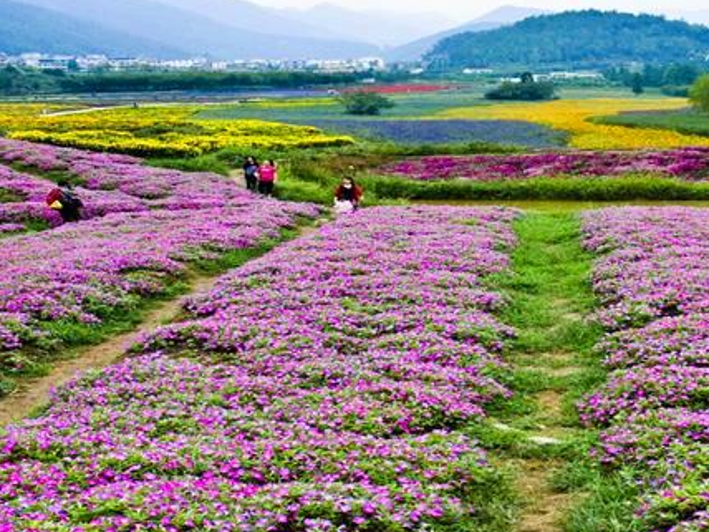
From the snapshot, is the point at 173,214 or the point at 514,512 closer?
the point at 514,512

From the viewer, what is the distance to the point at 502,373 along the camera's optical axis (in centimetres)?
1472

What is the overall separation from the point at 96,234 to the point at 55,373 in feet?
50.8

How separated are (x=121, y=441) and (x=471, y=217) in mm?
23719

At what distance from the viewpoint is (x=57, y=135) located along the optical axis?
248 feet

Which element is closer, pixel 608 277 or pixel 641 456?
pixel 641 456

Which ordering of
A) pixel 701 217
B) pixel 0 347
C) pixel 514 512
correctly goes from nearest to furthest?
pixel 514 512, pixel 0 347, pixel 701 217

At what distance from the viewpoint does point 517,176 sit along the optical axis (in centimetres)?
5295

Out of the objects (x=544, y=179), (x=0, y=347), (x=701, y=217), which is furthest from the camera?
(x=544, y=179)

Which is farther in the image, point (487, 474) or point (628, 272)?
point (628, 272)

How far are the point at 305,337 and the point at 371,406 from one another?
4.36 meters

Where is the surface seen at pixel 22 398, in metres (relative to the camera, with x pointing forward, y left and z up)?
(15.59, 5.27, -2.17)

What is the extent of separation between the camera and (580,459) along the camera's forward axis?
1092cm

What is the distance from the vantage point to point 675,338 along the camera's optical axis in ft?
48.1

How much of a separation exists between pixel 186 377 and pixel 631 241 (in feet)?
52.3

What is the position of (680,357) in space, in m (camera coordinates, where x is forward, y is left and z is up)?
(13.52, -5.29, -1.50)

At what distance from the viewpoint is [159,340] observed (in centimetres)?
1759

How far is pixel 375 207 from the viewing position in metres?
38.8

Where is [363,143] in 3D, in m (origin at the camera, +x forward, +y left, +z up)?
(75.33, -0.98, 10.41)

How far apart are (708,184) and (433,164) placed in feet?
69.7

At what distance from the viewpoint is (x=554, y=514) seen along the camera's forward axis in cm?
967

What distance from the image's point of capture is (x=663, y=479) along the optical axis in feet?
30.3

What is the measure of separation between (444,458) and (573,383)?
444cm
